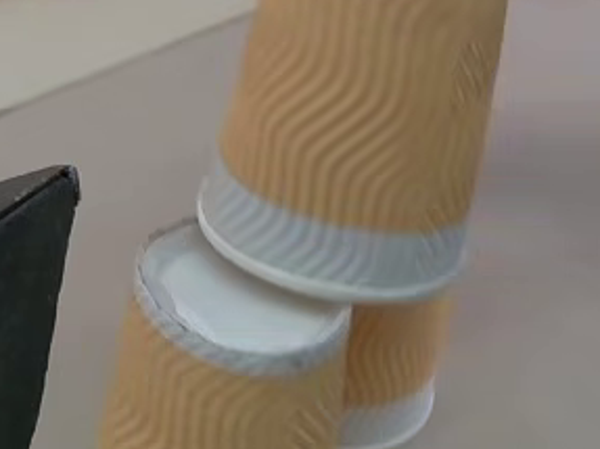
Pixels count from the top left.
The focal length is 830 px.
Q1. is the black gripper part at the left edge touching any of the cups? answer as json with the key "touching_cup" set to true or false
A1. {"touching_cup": false}

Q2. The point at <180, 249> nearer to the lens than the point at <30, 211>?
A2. no

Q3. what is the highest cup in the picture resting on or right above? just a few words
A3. the other upside-down cups

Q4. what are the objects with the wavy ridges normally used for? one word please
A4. drinking

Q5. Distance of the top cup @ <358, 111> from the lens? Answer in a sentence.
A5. The top cup @ <358, 111> is at a depth of 6.7 inches.

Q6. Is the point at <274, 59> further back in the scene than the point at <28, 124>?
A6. no

